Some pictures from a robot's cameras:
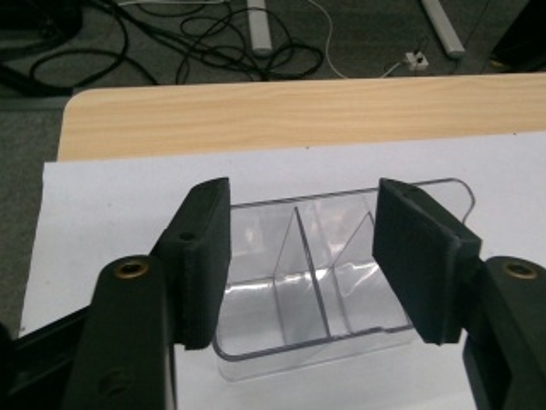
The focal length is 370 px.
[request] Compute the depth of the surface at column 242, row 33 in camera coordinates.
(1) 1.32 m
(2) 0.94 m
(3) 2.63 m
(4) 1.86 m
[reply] (1) 1.32 m
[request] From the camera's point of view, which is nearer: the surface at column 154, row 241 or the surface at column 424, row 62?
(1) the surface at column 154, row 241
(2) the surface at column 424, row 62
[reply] (1) the surface at column 154, row 241
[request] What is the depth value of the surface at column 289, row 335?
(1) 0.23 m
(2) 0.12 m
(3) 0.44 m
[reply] (1) 0.23 m
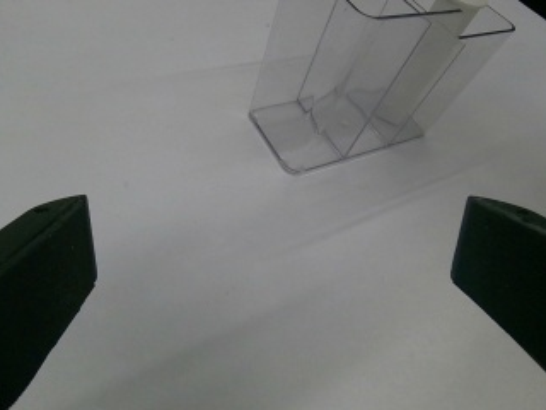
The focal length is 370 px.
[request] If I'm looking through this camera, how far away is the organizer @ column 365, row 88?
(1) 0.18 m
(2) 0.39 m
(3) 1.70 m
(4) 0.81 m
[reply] (1) 0.18 m
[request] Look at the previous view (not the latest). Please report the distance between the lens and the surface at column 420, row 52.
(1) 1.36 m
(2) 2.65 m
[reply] (1) 1.36 m
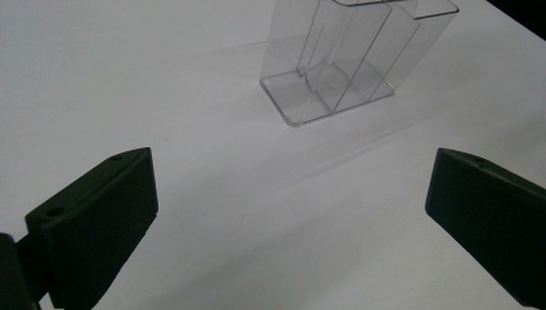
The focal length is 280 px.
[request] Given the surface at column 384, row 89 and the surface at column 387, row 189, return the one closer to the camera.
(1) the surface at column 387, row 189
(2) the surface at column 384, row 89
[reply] (1) the surface at column 387, row 189
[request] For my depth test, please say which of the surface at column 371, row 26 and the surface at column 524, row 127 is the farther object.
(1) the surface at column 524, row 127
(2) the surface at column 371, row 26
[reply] (1) the surface at column 524, row 127
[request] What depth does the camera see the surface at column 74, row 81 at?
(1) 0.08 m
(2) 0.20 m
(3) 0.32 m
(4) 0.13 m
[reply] (2) 0.20 m
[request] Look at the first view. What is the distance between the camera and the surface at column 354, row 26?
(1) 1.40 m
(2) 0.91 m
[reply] (1) 1.40 m
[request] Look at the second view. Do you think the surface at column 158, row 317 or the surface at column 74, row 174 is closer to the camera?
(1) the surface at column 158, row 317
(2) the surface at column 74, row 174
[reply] (1) the surface at column 158, row 317
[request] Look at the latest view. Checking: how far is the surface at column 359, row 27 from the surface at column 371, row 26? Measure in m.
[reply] 0.01 m.
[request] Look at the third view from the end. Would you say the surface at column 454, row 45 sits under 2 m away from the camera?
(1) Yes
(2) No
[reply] (1) Yes
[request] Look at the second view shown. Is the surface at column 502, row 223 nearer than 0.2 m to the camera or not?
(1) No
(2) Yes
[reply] (2) Yes
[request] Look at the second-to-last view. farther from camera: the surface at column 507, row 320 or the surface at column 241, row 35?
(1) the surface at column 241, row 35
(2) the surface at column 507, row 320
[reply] (1) the surface at column 241, row 35
